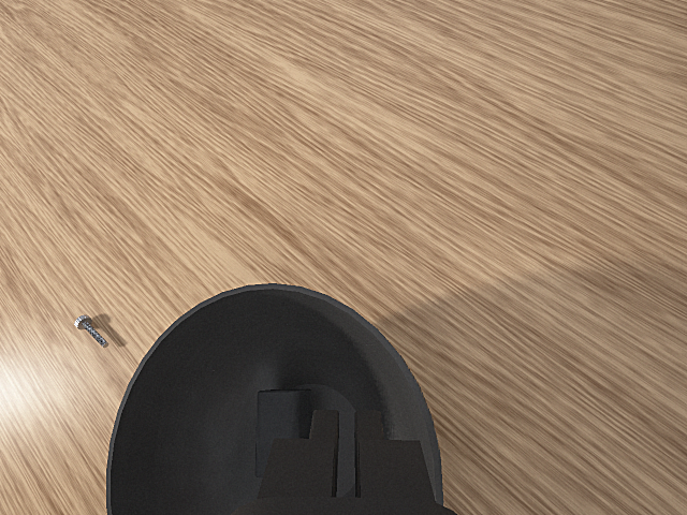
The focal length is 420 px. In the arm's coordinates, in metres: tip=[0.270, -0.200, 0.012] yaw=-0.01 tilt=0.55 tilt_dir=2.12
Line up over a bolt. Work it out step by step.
Bolt: at (86, 325)
Spot straight below the gripper: (390, 405)
Error right in the image ≈ -0.255 m
Error up in the image ≈ 0.049 m
Image right, in the arm's axes = (cos(yaw), sin(yaw)) = (cos(-0.01), sin(-0.01)) = (1.000, -0.010)
Image up, in the arm's axes = (-sin(yaw), cos(yaw)) = (0.010, 1.000)
Move = error right · image right + error up · image up = -0.255 · (1.000, -0.010) + 0.049 · (0.010, 1.000) = (-0.255, 0.052) m
Target = tip + move = (0.270, -0.200) + (-0.255, 0.052) = (0.015, -0.148) m
Length of the move = √((-0.255)² + 0.052²) = 0.260 m
Already lined up (within 0.02 m)? 0.260 ≥ 0.02, so no
